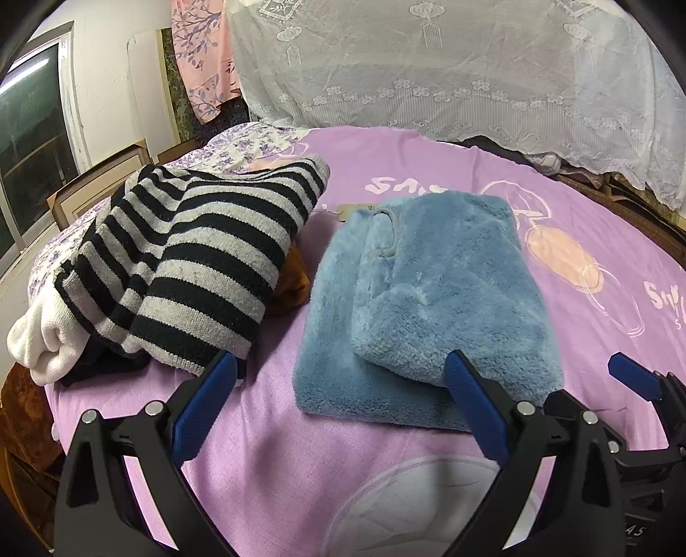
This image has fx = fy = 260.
Camera-to-black-and-grey striped sweater at (193, 265) range?
Answer:
14.6 centimeters
What distance is the fluffy blue garment at (429, 299) from the camera at?
Answer:
14.3 centimeters
Say the depth of the purple bedspread at (300, 450).
Answer:
14.5 centimeters
Say whether the point at (369, 457) sits closer to the lens than the point at (278, 288) does.
Answer:
yes
Please verify whether the lens is less than 38 centimeters from the point at (502, 279).
Answer:
yes
The point at (146, 314) vs the point at (369, 93): is the first one nearer the camera?
Answer:
yes
